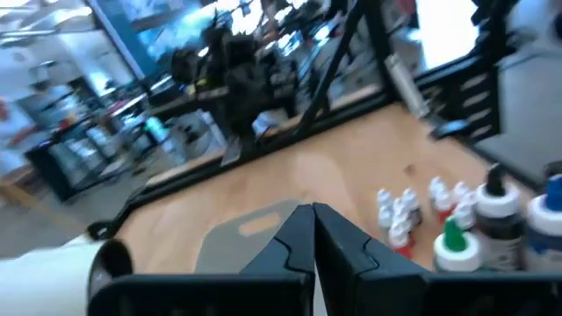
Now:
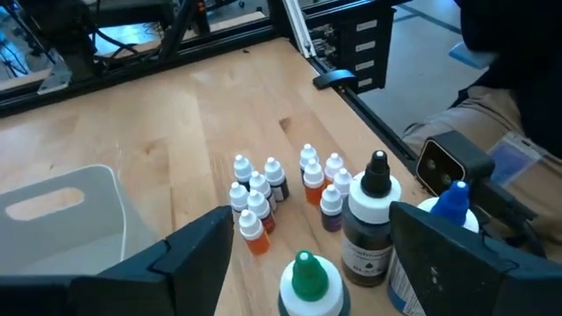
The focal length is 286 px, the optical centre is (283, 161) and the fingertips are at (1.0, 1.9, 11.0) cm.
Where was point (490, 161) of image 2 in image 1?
out of view
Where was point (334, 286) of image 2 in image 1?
[473, 245]
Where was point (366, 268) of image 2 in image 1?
[501, 260]
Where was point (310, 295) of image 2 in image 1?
[457, 247]
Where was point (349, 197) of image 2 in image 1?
[478, 203]
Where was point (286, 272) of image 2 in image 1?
[439, 240]
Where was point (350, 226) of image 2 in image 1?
[483, 225]
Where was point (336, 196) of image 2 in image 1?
[467, 211]
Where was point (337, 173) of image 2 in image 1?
[464, 197]
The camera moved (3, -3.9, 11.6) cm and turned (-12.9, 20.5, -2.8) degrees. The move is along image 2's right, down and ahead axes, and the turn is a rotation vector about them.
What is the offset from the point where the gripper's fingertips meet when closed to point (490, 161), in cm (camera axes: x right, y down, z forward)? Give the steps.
Match in image 1: out of view, so can't triangulate
Depth by eye ≈ 20.5 cm
Right of the camera ≈ 15.1 cm
Down from the camera ≈ 0.1 cm
Offset = (right, down, depth) - fingertips = (15.1, 0.1, 20.5) - (1.0, 1.9, 11.0) = (14.1, -1.8, 9.5) cm
Is that point where the fingertips would close? no
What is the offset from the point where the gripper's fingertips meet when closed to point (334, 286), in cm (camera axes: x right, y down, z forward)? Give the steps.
Match in image 1: (473, 245)
Lens distortion: small
With the camera's turn undone = (473, 245) rotated by (12.9, -20.5, 2.8) degrees = (343, 176)
Shift in y = 176 - 286 = -110 px
Pixels from centre = 176 - 161 = 15 px
Depth = (focal length * move down - pixels from centre * move ahead) / shift = (286 * (-3.9) - 15 * 11.6) / (-110) = (-1115.4 - 174) / (-110) = -1289.4 / (-110) = 11.7 cm
Right of the camera = (x - centre x) * depth / focal length = (334 - 283) * 11.7 / 286 = 2.1 cm
Down from the camera = (y - centre y) * depth / focal length = (286 - 161) * 11.7 / 286 = 5.1 cm
Offset = (right, down, depth) - fingertips = (2.1, 5.1, 11.7) - (1.0, 1.9, 11.0) = (1.1, 3.2, 0.7) cm
Is that point where the fingertips would close? no
